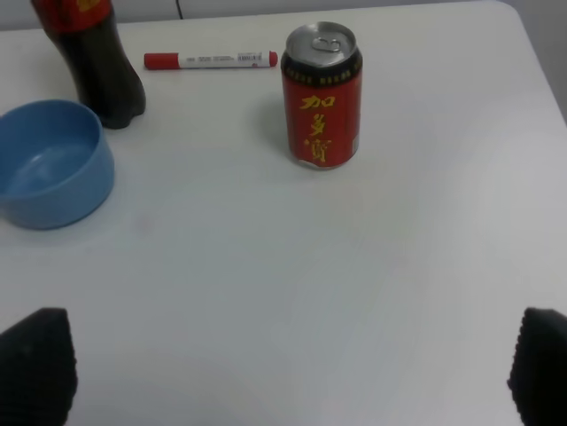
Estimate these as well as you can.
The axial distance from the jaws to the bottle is 38.0 cm.
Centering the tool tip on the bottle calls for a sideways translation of 16.0 cm to the left.
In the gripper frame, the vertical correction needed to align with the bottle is 4.2 cm up.
